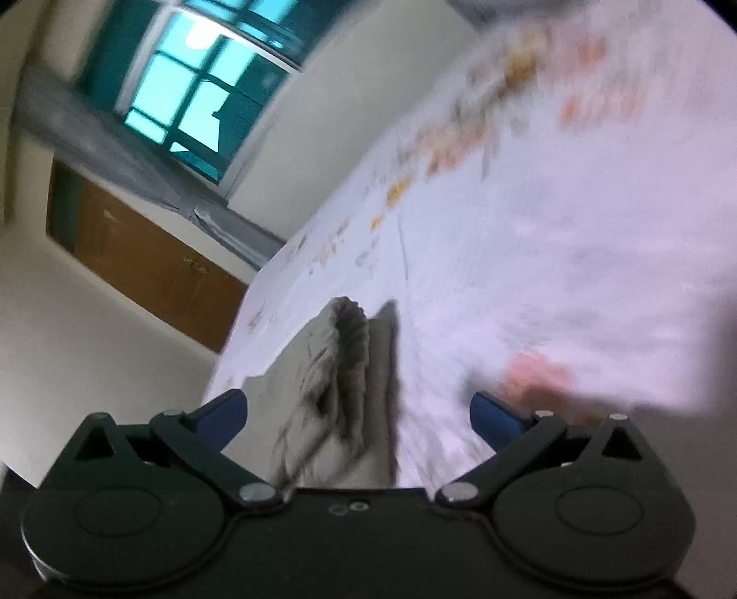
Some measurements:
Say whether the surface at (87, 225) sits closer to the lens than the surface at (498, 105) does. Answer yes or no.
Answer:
no
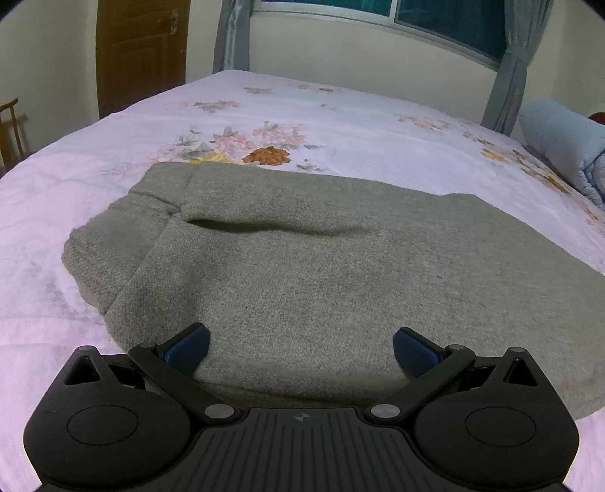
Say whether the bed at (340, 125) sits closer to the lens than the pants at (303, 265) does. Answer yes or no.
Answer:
no
